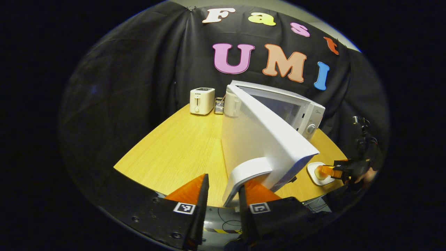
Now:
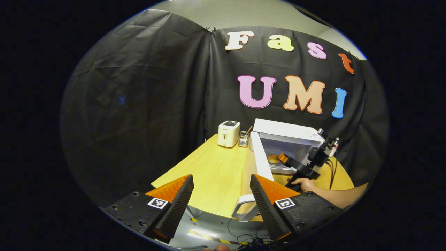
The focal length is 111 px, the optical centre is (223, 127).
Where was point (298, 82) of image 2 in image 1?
[278, 50]
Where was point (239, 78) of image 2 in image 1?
[214, 46]
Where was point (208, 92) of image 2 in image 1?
[179, 61]
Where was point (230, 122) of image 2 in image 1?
[203, 88]
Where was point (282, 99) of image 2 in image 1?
[260, 65]
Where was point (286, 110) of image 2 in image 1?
[266, 76]
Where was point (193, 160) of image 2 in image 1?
[162, 131]
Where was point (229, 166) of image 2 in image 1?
[204, 134]
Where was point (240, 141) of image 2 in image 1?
[216, 107]
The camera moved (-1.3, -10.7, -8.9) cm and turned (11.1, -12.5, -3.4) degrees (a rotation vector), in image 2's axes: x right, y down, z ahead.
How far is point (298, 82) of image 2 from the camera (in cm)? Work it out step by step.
Same point in image 1: (278, 50)
Lens distortion: too large to triangulate
Depth ≈ 63.4 cm
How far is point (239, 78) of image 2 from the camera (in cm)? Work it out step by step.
Same point in image 1: (214, 46)
Lens distortion: too large to triangulate
Depth ≈ 84.2 cm
